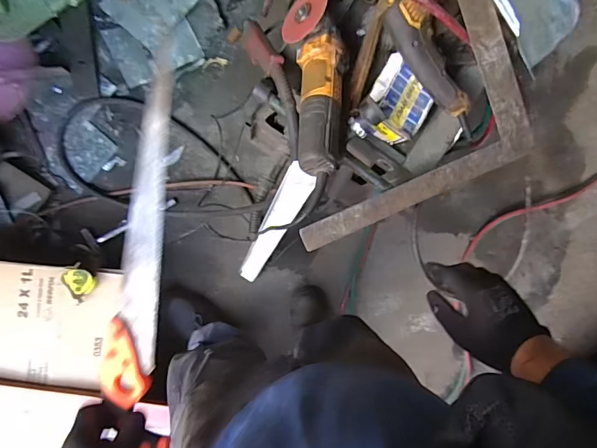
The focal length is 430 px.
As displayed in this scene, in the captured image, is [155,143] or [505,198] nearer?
[155,143]

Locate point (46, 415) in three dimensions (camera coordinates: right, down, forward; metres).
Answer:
(-0.628, 0.484, 1.051)

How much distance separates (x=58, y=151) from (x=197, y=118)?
420 mm

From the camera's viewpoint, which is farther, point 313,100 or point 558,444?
point 313,100

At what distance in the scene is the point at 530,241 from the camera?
151.7 cm

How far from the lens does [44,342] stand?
105.8cm

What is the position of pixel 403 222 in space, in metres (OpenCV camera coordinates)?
(0.347, 0.003, 1.423)

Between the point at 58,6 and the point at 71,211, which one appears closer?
the point at 58,6

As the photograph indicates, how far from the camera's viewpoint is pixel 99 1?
1346 millimetres

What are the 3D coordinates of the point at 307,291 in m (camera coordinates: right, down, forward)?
(0.029, 0.224, 1.375)

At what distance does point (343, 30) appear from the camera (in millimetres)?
747

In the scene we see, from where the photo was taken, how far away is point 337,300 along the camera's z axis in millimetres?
1403

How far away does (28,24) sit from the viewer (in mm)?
864

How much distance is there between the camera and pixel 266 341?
138.7 cm

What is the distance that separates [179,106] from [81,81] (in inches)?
11.29

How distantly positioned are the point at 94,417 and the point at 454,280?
0.47m

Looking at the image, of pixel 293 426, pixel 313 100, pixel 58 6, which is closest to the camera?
pixel 293 426

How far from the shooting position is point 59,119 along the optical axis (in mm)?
1334

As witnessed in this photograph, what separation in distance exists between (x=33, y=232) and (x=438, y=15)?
122.9 centimetres

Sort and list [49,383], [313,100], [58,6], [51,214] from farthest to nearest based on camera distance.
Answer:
[51,214], [49,383], [58,6], [313,100]

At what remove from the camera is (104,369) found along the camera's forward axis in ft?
1.76

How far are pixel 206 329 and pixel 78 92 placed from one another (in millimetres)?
802

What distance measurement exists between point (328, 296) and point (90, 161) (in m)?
0.84
